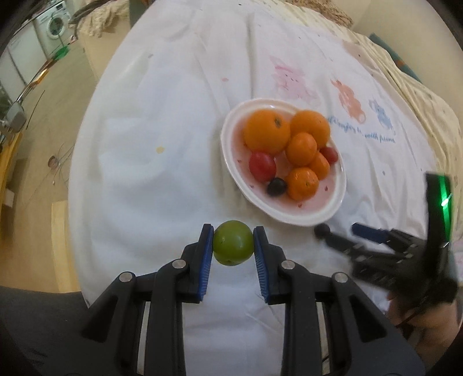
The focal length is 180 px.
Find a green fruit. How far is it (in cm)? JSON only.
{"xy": [233, 242], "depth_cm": 11.0}
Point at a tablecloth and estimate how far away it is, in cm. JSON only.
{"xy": [179, 121], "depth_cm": 20.9}
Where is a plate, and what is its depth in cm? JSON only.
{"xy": [307, 218], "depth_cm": 19.6}
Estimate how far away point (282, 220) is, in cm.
18.1
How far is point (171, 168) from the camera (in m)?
0.185
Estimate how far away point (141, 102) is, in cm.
19.3
